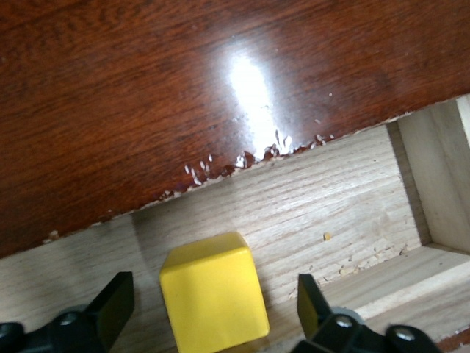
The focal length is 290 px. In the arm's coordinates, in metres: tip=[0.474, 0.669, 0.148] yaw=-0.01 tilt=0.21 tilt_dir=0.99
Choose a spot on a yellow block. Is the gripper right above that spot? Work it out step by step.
Yellow block: pixel (209, 283)
Going straight down, the gripper lands at: (218, 281)
Offset right in the picture ≈ -0.006 m
Offset up in the picture ≈ 0.005 m
Picture right, in the arm's axes = (cos(yaw), sin(yaw)) = (cos(-0.01), sin(-0.01)) = (1.000, -0.010)
Picture up, in the arm's axes = (-sin(yaw), cos(yaw)) = (0.010, 1.000)
Move = offset right * picture right + offset up * picture up = -0.006 * (1.000, -0.010) + 0.005 * (0.010, 1.000) = (-0.006, 0.005) m
Target = tip + move = (0.474, 0.669) + (-0.006, 0.005) = (0.468, 0.674) m
Length of the move = sqrt((-0.006)^2 + 0.005^2) = 0.008 m
Lined up (within 0.02 m)? 0.008 < 0.02, so yes
